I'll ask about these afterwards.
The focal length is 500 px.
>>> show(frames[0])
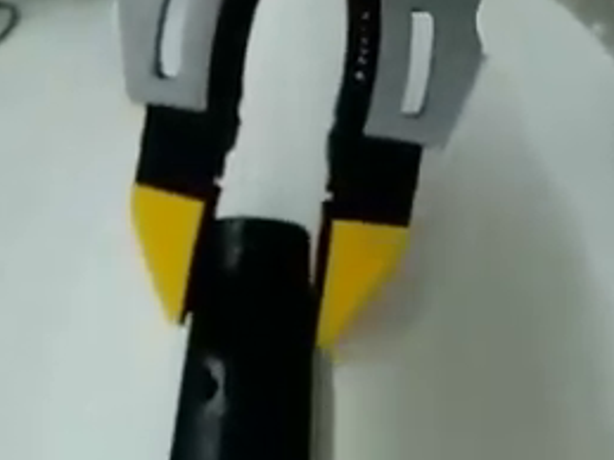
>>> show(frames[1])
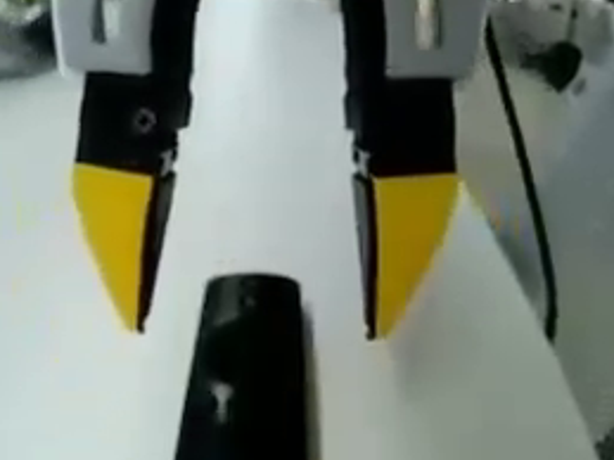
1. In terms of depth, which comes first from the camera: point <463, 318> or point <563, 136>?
Point <463, 318>.
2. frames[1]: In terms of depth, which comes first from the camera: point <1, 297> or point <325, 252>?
Point <1, 297>.
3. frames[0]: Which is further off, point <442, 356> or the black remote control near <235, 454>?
Point <442, 356>.
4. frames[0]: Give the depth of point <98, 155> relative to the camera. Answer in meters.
0.246 meters.
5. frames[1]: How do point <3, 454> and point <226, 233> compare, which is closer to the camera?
Point <3, 454>.
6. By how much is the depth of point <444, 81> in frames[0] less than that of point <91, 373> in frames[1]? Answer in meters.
0.042 meters.
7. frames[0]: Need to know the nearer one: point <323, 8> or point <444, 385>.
Point <444, 385>.
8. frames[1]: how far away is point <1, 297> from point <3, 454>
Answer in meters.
0.085 meters.
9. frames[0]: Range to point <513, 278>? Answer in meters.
0.205 meters.
